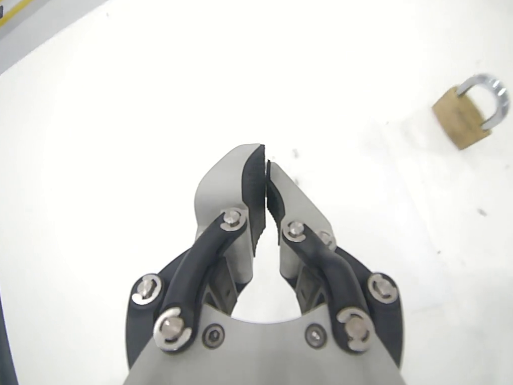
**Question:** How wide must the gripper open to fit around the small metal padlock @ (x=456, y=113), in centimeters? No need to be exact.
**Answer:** Approximately 4 centimeters.

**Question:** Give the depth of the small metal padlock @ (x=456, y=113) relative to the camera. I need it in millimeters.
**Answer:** 183 millimeters.

